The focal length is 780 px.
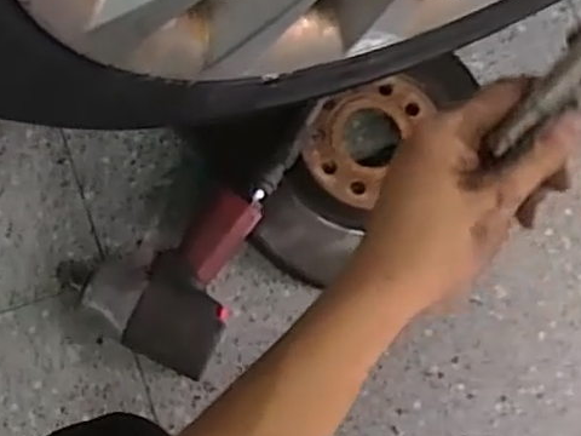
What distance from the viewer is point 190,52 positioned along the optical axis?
0.45 meters

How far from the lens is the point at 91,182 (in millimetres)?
822

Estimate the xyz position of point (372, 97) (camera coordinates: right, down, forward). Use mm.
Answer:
(79, -120, 827)

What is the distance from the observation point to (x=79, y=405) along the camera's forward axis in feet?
2.45

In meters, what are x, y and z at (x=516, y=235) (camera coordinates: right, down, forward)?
(0.234, 0.021, 0.873)

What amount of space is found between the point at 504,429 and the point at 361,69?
1.448 ft

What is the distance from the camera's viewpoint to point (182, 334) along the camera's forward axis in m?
0.69

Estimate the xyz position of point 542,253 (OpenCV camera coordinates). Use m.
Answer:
(0.264, 0.041, 0.881)

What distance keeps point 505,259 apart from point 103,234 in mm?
427

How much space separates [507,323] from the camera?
849 millimetres

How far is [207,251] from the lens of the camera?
0.77 metres

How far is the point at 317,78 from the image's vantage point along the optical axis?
21.84 inches

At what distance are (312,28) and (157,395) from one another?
1.412 feet

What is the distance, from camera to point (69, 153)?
0.82 metres

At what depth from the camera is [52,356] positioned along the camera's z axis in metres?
0.76

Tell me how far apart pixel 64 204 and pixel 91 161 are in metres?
0.06
